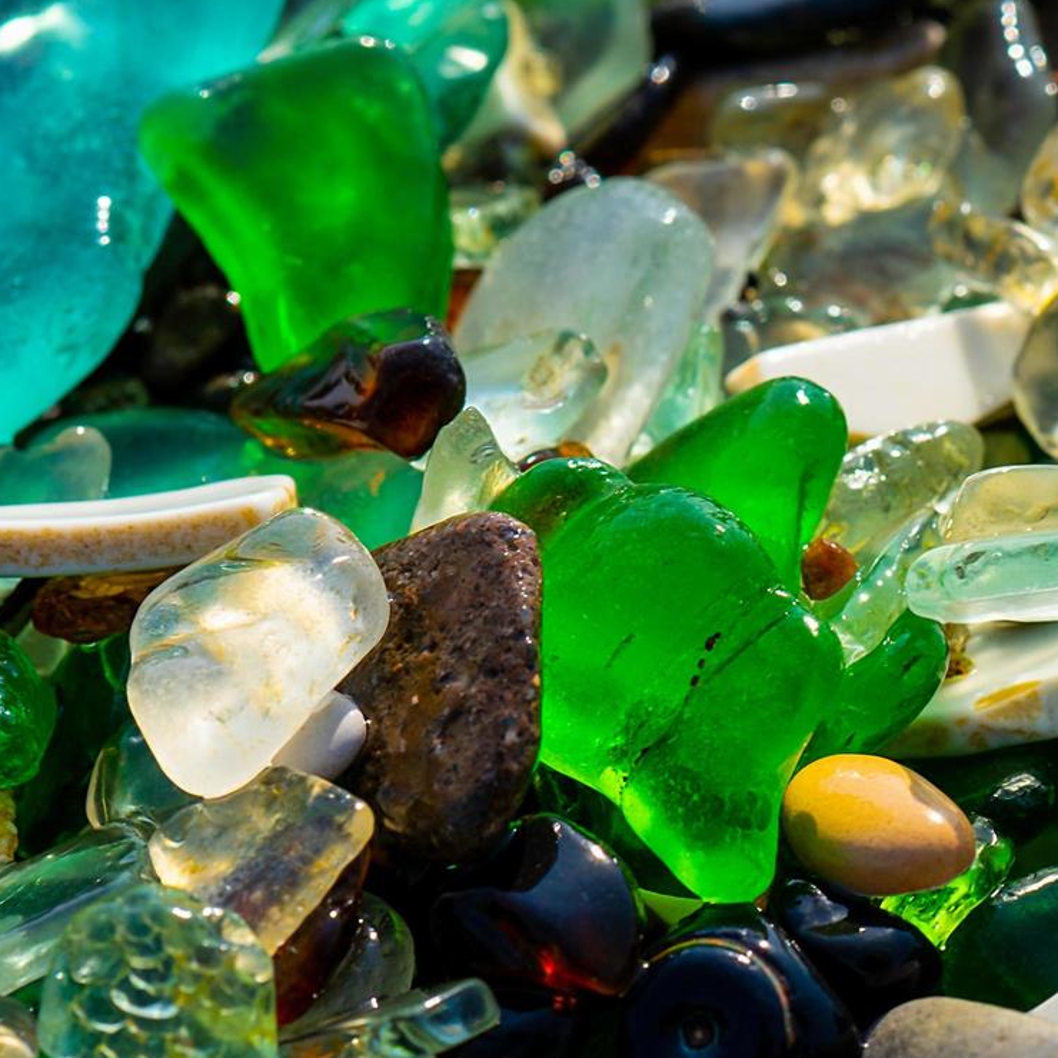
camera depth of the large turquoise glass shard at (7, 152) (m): 0.204
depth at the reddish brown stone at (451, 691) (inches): 6.1
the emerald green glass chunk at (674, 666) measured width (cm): 1.6
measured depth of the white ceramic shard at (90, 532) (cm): 16.8
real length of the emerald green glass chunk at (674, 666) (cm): 2.5
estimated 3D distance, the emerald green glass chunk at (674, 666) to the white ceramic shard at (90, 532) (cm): 3.4
